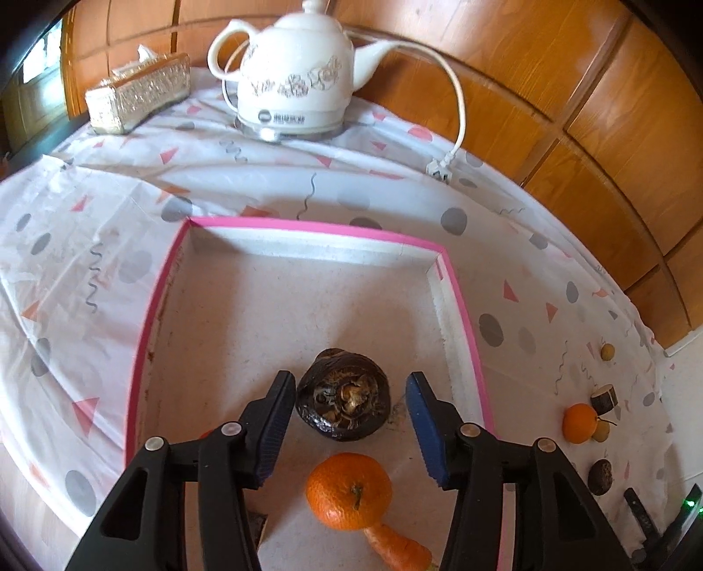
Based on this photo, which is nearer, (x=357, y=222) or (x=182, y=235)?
(x=182, y=235)

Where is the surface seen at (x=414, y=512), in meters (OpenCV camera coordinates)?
(0.038, 0.119, 0.119)

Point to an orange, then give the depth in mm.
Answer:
[349, 490], 92 mm

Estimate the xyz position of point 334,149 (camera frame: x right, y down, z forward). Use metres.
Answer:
(-0.016, -0.170, 0.258)

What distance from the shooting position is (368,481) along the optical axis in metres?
0.096

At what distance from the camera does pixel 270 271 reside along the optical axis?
0.175 meters

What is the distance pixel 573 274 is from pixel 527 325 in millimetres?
165

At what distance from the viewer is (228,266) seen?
0.168m

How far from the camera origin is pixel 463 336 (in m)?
0.160

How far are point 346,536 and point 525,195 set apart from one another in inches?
18.71

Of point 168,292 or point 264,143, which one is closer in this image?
point 168,292

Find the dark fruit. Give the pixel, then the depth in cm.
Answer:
(343, 406), 12.0 cm

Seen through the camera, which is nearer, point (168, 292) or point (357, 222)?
point (168, 292)

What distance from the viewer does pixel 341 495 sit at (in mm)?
91

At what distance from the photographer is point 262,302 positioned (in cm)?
16.2

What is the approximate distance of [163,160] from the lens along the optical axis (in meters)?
0.215

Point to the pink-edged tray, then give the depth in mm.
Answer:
[457,299], 170 mm

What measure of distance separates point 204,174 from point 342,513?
10.91 inches

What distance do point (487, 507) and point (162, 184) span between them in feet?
0.984

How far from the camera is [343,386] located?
4.89 inches
